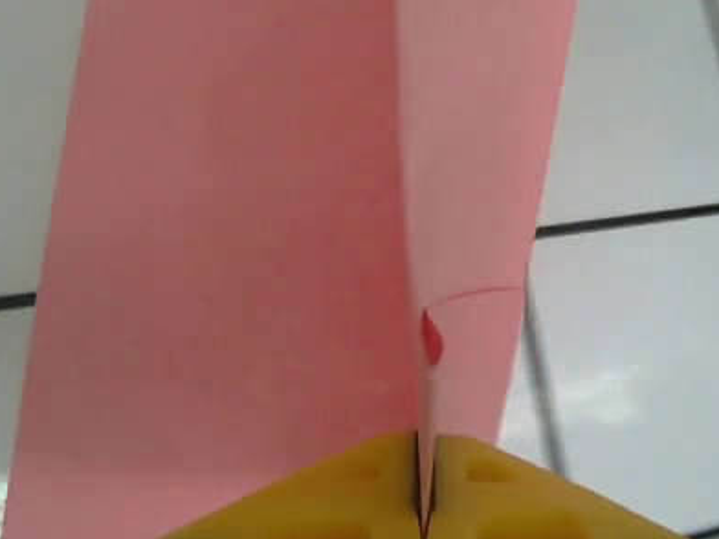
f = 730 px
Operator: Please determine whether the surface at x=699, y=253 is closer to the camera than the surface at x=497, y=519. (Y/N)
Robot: N
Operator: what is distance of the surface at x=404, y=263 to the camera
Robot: 8.7 inches
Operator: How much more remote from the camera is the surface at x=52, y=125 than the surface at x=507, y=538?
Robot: 5.4 inches
